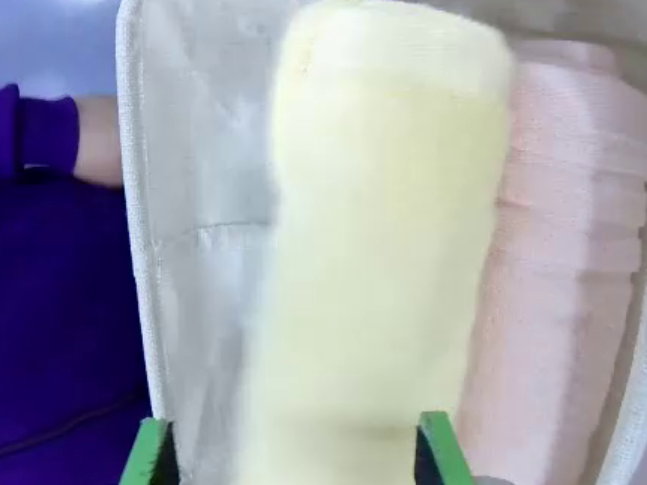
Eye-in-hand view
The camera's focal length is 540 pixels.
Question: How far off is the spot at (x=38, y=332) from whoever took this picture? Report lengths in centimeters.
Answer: Looks like 36.5 cm.

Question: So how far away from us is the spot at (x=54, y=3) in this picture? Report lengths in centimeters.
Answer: Looks like 171.8 cm.

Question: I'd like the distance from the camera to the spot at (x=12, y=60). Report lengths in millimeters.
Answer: Estimated at 1954 mm.

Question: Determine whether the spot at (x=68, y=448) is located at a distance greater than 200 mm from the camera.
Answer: yes

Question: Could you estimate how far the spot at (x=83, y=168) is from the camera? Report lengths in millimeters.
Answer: That's 426 mm.

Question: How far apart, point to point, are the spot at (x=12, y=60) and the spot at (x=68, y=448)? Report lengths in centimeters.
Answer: ~215.5 cm

